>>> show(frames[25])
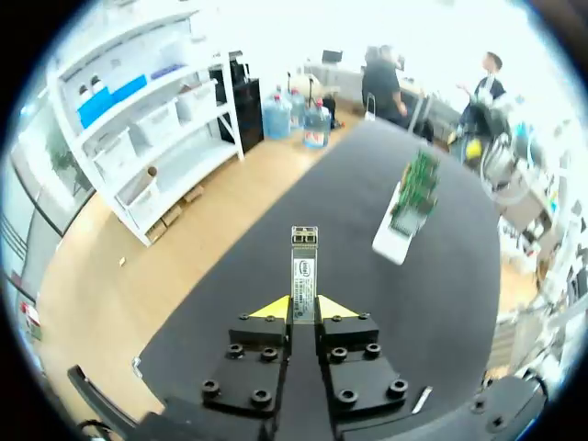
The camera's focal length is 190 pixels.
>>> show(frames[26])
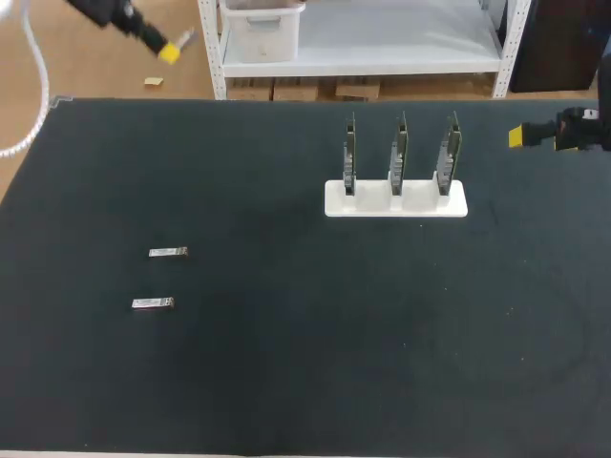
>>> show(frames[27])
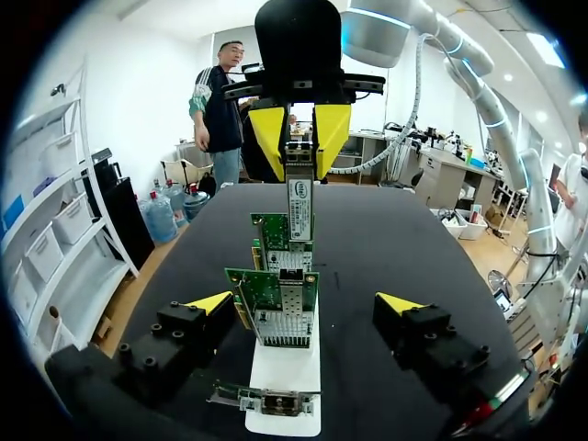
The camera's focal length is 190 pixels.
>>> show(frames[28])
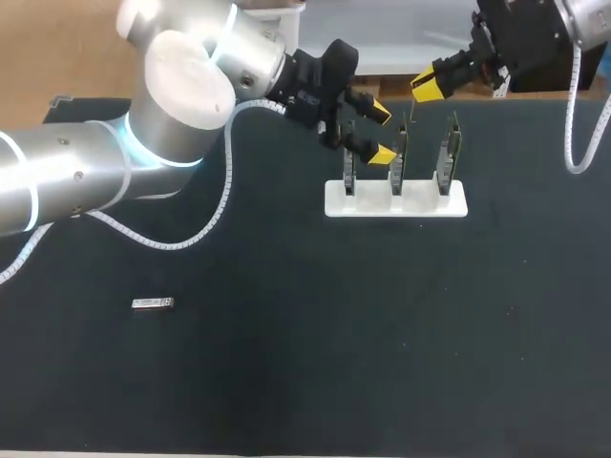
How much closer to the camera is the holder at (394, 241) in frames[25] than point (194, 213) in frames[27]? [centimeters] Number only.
103.9
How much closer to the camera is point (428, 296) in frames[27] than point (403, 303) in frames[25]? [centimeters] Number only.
5.4
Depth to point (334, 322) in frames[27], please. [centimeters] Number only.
24.1
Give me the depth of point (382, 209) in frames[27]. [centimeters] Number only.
50.7
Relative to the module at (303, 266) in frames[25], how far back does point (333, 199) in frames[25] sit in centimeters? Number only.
34.0
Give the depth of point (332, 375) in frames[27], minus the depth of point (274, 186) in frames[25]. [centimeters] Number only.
-133.7
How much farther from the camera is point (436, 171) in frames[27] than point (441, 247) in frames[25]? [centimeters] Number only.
109.9
